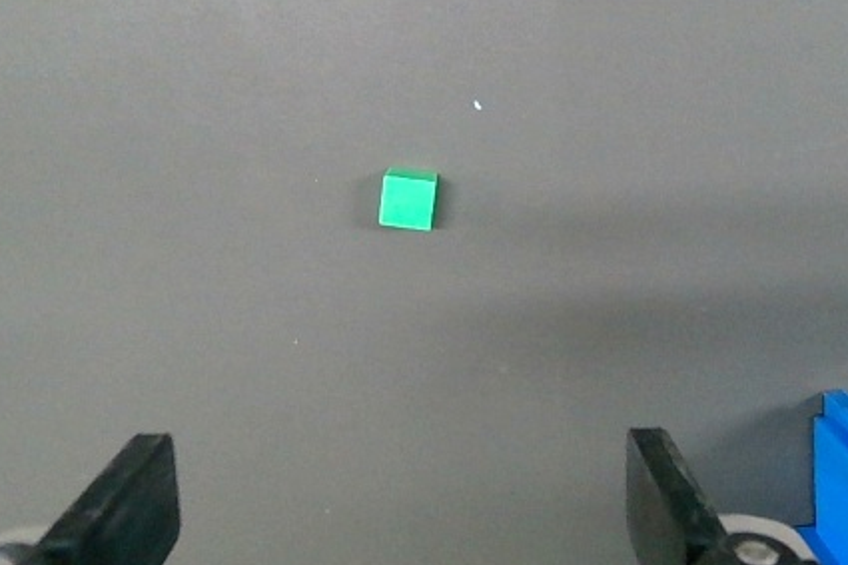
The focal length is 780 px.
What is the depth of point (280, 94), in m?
0.56
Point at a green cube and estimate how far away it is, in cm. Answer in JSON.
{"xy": [410, 190], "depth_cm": 55.1}
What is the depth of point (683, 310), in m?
0.59
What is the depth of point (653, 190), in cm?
57.0
